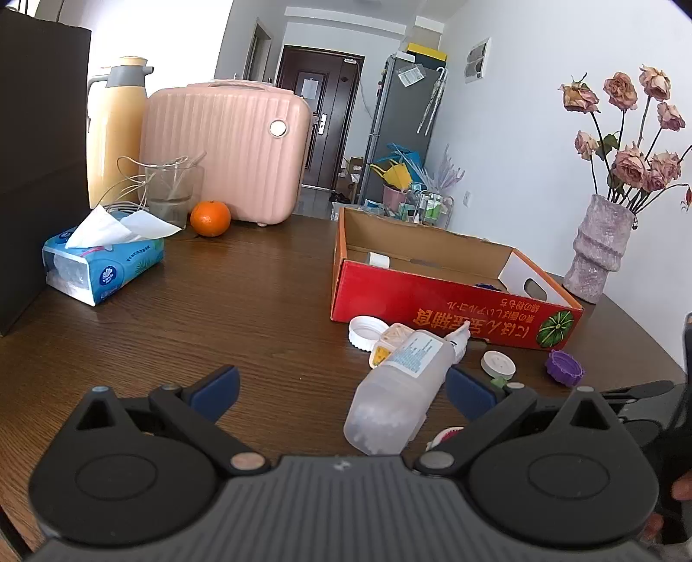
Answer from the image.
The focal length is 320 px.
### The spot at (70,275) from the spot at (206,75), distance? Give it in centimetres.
265.8 centimetres

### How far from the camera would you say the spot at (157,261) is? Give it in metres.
0.362 metres

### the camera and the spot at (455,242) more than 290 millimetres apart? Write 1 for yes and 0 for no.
1

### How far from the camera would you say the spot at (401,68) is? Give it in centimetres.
247.5 centimetres

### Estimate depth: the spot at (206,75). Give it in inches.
81.5 inches

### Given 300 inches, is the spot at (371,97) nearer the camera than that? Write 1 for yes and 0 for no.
1

